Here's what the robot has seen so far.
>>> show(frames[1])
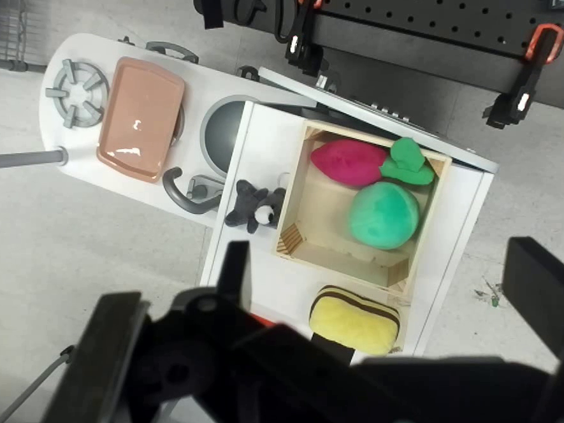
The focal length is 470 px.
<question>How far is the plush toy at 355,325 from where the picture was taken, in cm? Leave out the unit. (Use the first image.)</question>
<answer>45.4</answer>
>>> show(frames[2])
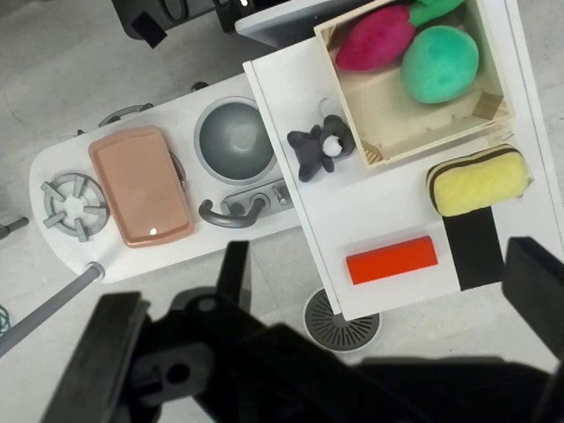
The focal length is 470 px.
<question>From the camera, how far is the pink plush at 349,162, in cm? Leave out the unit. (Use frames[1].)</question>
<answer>41.7</answer>
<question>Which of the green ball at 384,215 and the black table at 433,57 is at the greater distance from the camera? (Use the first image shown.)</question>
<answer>black table</answer>
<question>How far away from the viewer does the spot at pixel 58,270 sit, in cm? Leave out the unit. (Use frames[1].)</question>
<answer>169.4</answer>
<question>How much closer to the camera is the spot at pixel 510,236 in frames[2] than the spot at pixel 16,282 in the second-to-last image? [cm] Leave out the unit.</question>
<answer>127.4</answer>
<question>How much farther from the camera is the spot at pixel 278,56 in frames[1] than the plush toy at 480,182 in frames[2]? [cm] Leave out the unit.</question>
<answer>86.4</answer>
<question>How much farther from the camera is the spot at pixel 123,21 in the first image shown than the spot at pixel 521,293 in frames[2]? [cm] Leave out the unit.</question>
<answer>127.4</answer>
